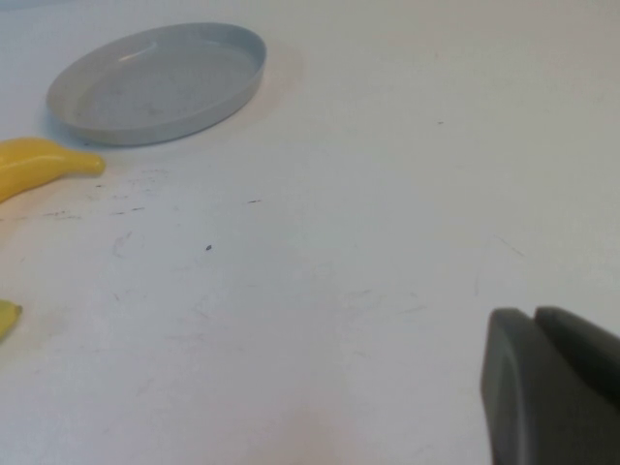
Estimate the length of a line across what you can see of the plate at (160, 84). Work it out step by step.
True span ≈ 17.7 cm
Opposite edges: (51, 112), (265, 58)
Span in pixels = √((265 − 51)² + (112 − 58)²) = 221 px
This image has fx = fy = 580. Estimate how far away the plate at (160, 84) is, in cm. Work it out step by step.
Depth = focal length × true span ÷ span in pixels = 580 × 17.7 ÷ 221 = 46.5 cm
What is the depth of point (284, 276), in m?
0.315
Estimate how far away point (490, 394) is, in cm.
11.8
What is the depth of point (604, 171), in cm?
35.2
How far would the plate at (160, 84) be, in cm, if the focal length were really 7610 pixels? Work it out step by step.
Depth = focal length × true span ÷ span in pixels = 7610 × 17.7 ÷ 221 = 609.5 cm
